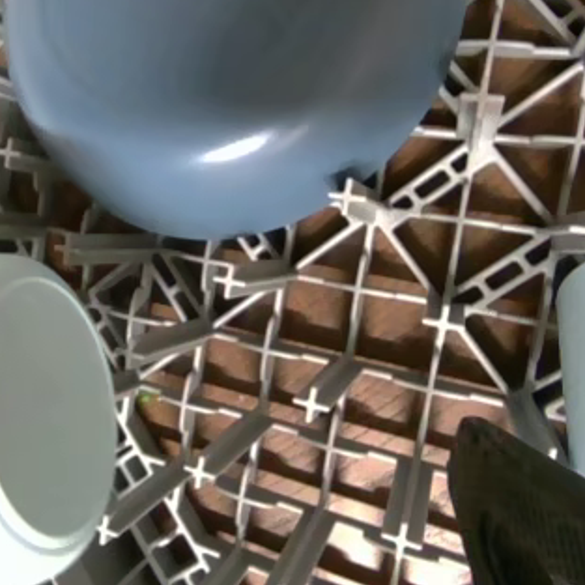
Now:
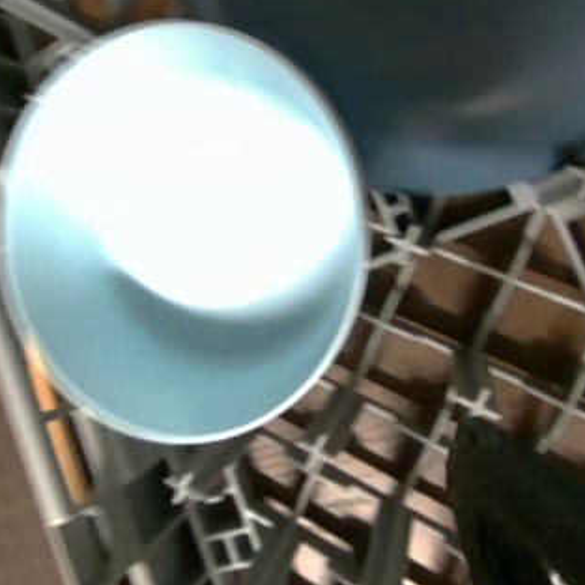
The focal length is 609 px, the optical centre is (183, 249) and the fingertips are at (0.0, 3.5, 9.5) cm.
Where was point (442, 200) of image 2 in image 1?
[292, 232]
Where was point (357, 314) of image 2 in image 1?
[245, 347]
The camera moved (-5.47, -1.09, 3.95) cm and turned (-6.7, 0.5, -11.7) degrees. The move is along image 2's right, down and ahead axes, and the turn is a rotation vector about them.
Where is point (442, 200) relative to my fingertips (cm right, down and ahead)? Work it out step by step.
In image 1: (292, 232)
Lens distortion: small
With the camera's turn undone = (292, 232) rotated by (6.7, -0.5, 11.7) degrees = (296, 183)
Shift in x = 296 − 442 = -146 px
Pixels from centre = 296 − 183 = 113 px
Depth = (focal length × move right − pixels from centre × move ahead) / shift = (609 × (-5.47) − 113 × 3.95) / (-146) = (-3331.23 − 446.35) / (-146) = -3777.58 / (-146) = 25.9 cm
Right of the camera = (x − centre x) × depth / focal length = (442 − 183) × 25.9 / 609 = 11.0 cm
Down from the camera = (y − centre y) × depth / focal length = (200 − 249) × 25.9 / 609 = -2.1 cm
Offset = (right, down, depth) − fingertips = (11.0, -2.1, 25.9) − (0.0, 3.5, 9.5) = (11.0, -5.6, 16.4) cm
Would the fingertips close on that exact spot? no
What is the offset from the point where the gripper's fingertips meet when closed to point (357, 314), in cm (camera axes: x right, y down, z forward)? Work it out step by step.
In image 1: (245, 347)
Lens distortion: small
With the camera's turn undone = (245, 347) rotated by (6.7, -0.5, 11.7) degrees = (225, 285)
Shift in x = 225 − 357 = -132 px
Pixels from centre = 225 − 183 = 42 px
Depth = (focal length × move right − pixels from centre × move ahead) / shift = (609 × (-5.47) − 42 × 3.95) / (-132) = (-3331.23 − 165.9) / (-132) = -3497.13 / (-132) = 26.5 cm
Right of the camera = (x − centre x) × depth / focal length = (357 − 183) × 26.5 / 609 = 7.6 cm
Down from the camera = (y − centre y) × depth / focal length = (314 − 249) × 26.5 / 609 = 2.8 cm
Offset = (right, down, depth) − fingertips = (7.6, 2.8, 26.5) − (0.0, 3.5, 9.5) = (7.6, -0.7, 17.0) cm
Would the fingertips close on that exact spot? no
